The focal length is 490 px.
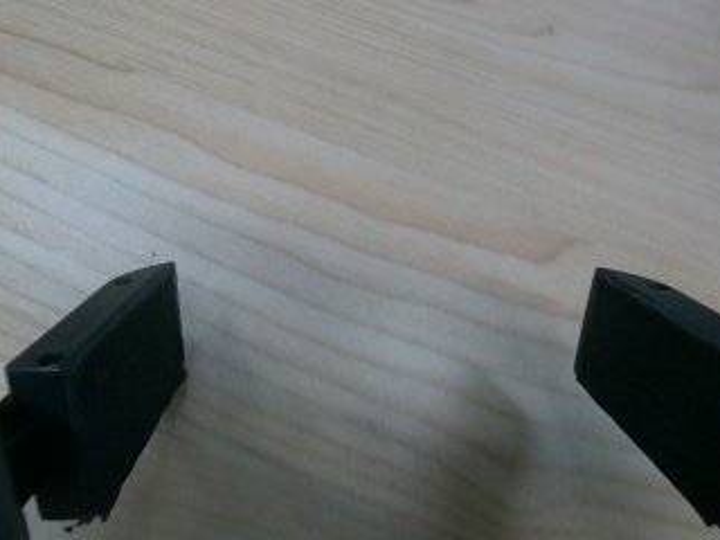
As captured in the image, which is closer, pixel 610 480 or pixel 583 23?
pixel 610 480

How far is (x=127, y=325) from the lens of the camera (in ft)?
0.22

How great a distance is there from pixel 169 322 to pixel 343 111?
0.288 feet

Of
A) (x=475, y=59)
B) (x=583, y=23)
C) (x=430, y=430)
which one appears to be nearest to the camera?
(x=430, y=430)

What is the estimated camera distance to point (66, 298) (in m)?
0.10

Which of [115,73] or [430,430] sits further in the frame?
[115,73]

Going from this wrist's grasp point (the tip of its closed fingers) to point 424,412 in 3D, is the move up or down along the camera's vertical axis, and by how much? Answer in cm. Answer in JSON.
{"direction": "down", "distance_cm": 2.2}

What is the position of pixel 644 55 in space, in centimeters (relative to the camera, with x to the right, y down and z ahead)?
(10.7, -8.1, 19.1)

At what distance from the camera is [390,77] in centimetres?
15.5

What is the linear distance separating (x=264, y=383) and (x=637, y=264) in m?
0.11

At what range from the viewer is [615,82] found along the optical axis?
0.586 feet

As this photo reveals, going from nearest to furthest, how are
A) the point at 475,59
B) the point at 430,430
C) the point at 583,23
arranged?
the point at 430,430
the point at 475,59
the point at 583,23

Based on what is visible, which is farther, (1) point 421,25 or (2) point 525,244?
(1) point 421,25

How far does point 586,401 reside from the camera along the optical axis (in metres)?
0.12

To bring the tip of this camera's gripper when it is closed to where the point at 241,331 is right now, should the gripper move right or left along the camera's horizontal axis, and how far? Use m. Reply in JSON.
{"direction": "left", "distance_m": 0.028}

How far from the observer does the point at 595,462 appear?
108 millimetres

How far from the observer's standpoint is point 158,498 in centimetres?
8.7

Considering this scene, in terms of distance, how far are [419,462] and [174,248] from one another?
7.2 cm

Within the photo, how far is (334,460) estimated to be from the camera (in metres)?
0.10

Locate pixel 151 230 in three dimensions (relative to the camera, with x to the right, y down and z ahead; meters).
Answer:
(-0.049, -0.009, 0.112)

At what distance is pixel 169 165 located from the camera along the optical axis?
122 mm

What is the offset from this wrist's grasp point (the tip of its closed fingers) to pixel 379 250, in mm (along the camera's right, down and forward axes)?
(3, -13, 10)

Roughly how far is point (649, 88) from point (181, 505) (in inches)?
7.77

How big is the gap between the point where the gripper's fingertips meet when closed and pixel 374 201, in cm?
3.2

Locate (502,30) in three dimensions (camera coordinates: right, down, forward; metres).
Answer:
(0.052, -0.087, 0.180)

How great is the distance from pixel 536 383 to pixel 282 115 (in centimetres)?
9.7

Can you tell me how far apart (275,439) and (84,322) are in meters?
0.05
